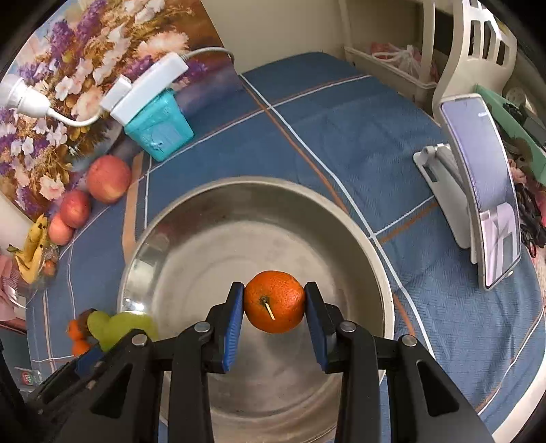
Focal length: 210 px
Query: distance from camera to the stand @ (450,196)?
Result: 143mm.
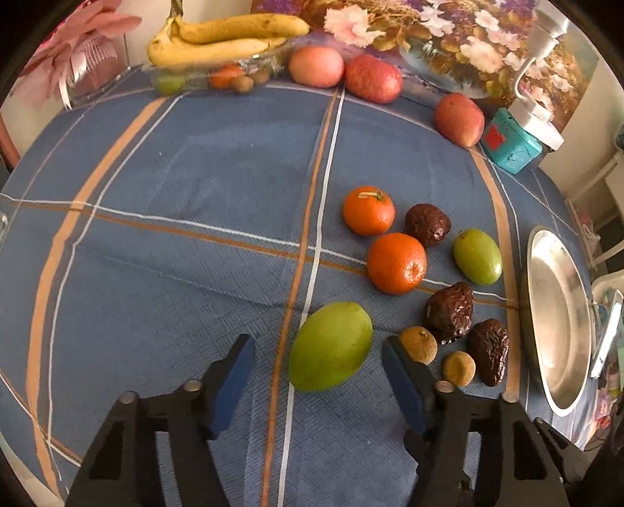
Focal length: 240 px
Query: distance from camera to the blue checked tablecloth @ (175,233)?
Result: 143mm.
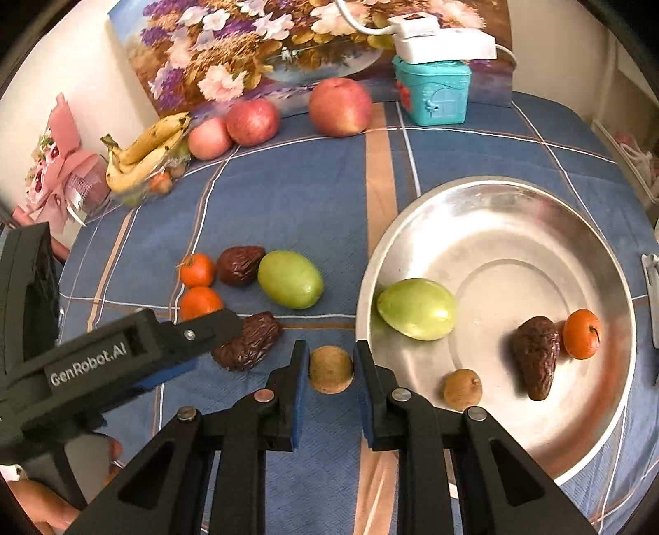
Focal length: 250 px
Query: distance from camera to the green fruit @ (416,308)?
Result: 133mm.
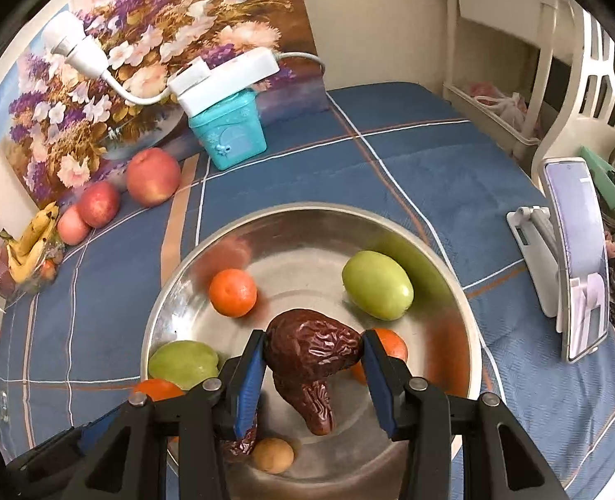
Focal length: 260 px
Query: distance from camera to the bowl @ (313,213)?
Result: 193mm.
